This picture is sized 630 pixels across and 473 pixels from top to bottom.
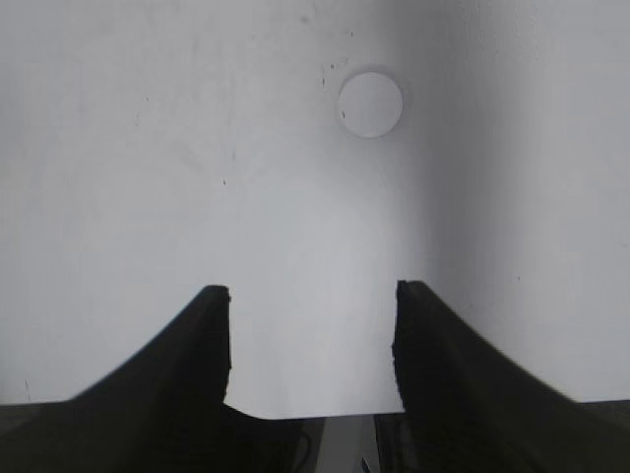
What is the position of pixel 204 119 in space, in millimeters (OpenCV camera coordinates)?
(-73, -64, 314)

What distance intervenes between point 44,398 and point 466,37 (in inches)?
15.34

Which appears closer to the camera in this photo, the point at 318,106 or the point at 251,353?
the point at 318,106

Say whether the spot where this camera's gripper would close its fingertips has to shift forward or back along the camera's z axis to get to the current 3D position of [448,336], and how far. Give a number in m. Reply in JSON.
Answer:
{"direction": "back", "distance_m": 0.030}

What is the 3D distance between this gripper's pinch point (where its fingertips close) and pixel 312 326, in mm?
214

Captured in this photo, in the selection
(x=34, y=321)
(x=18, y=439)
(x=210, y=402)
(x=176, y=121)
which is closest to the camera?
(x=18, y=439)

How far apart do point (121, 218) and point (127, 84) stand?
9.0 centimetres

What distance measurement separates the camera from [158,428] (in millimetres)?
69

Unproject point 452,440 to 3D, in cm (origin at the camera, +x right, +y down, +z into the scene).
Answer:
(2.3, 3.7, 8.1)

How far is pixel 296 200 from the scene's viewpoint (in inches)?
12.40

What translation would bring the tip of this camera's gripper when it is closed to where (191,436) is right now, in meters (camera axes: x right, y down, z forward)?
(-0.022, 0.014, -0.032)

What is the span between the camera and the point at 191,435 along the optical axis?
0.291 feet

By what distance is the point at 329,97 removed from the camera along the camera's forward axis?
0.30m

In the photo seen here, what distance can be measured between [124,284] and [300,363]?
0.446 ft

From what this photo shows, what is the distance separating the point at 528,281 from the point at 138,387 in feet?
0.92

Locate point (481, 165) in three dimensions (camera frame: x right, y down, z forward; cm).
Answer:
(10.0, -3.3, 29.6)

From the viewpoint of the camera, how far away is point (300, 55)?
299mm

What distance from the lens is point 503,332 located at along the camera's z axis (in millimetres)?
313

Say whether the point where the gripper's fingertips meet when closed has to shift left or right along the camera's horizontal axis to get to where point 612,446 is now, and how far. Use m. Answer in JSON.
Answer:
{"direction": "right", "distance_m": 0.037}

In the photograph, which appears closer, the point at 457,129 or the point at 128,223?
the point at 457,129

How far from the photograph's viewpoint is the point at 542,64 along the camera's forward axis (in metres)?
0.28

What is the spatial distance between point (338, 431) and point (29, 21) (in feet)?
1.17

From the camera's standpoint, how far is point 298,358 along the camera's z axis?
0.34m

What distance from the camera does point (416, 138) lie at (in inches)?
11.73

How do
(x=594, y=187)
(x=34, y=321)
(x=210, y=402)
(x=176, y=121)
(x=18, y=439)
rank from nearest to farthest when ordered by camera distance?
(x=18, y=439) < (x=210, y=402) < (x=594, y=187) < (x=176, y=121) < (x=34, y=321)

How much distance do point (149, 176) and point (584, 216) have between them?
0.28m
